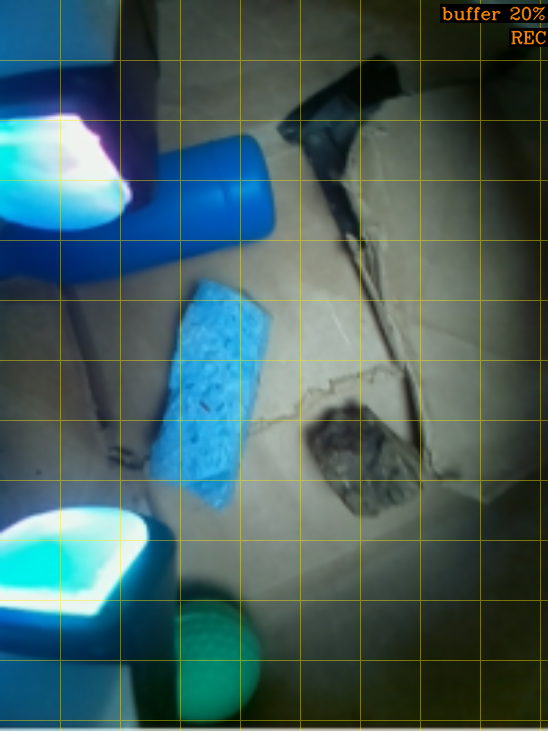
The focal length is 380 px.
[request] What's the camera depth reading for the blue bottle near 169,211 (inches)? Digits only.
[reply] 4.4
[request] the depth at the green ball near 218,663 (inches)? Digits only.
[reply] 4.4
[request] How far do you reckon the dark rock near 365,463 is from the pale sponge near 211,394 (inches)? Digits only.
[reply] 2.1
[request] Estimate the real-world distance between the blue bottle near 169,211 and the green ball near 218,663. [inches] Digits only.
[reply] 5.5
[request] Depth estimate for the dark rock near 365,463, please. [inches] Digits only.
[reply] 4.8
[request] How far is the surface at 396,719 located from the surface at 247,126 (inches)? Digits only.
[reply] 8.2
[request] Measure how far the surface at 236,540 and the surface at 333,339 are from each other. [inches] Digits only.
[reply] 3.4
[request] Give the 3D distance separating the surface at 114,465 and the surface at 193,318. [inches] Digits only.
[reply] 2.6
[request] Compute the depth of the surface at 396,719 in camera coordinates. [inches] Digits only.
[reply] 4.2
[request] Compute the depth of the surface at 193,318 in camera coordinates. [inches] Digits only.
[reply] 4.6
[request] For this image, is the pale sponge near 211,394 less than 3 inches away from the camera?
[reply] No.
